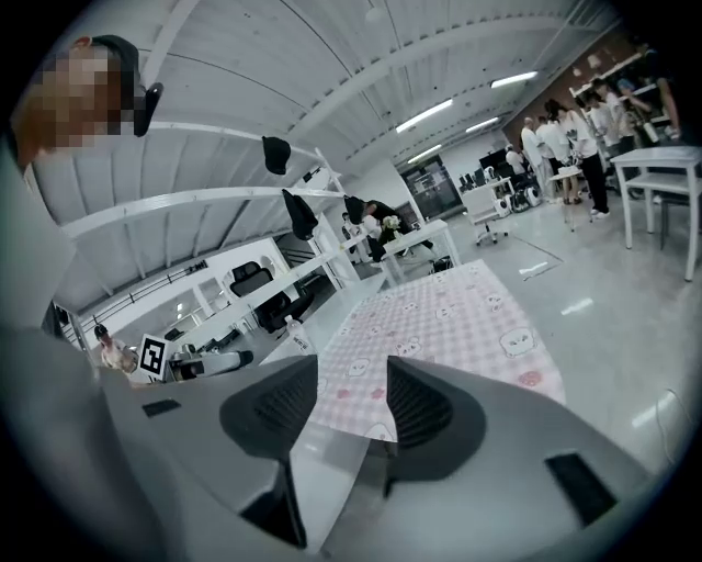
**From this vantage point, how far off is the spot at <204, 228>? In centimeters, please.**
~65 cm

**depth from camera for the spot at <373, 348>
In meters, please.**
~0.56 m

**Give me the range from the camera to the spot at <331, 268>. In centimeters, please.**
~192 cm

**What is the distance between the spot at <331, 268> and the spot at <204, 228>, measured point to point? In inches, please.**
~54 in

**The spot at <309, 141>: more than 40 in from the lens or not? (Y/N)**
Y

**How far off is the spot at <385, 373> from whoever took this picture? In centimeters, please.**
~43 cm

